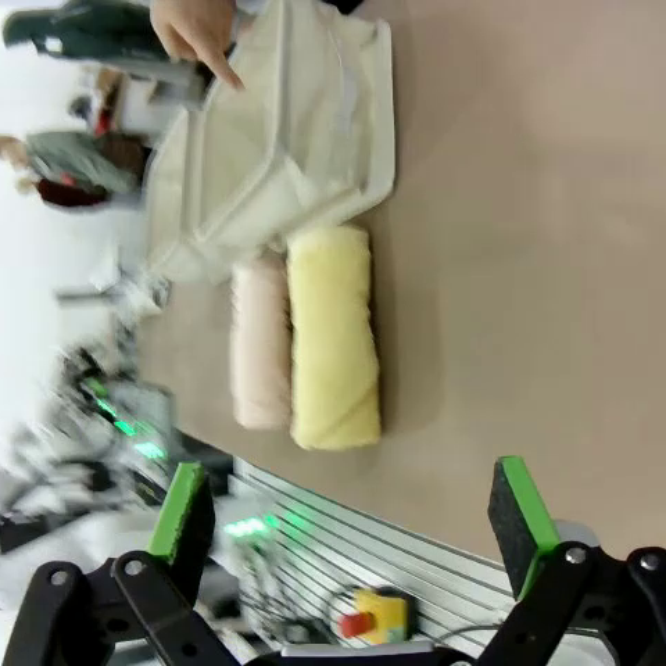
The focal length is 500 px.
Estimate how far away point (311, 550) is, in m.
0.89
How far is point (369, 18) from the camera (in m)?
0.51
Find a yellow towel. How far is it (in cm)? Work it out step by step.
Location: (336, 416)
Endpoints: (332, 228), (336, 448)
Size in pixels = √((336 - 332)² + (448 - 228)²) = 220 px
Physical size ≈ 20.4 cm
Depth = focal length × physical size / size in pixels = 500 × 20.4 / 220 = 46.4 cm
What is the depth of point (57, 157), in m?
2.23
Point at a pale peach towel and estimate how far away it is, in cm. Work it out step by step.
Location: (262, 332)
Endpoints: (260, 258), (260, 429)
Size in pixels = 429 - 258 = 171 px
Physical size ≈ 20.9 cm
Depth = focal length × physical size / size in pixels = 500 × 20.9 / 171 = 61.1 cm
